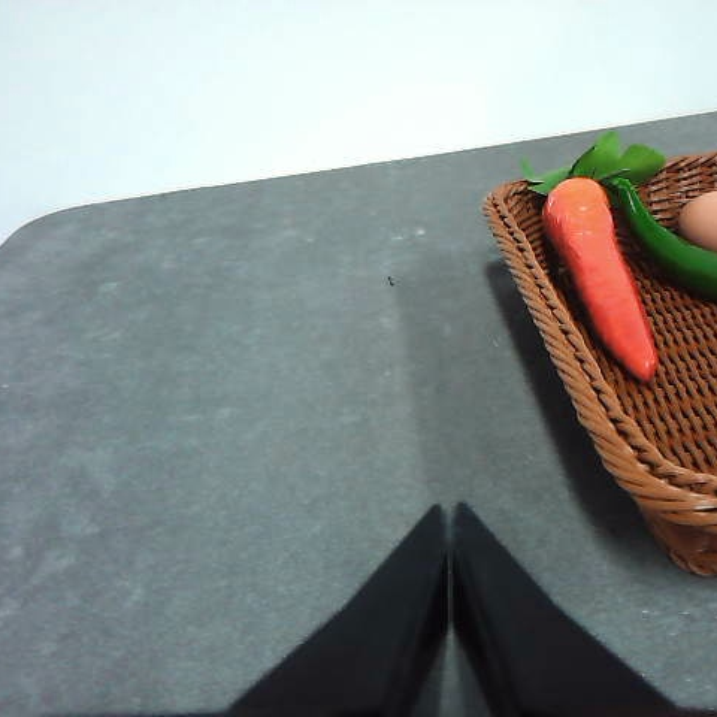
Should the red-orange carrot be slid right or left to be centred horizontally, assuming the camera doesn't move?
Left.

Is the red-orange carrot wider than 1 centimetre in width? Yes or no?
Yes.

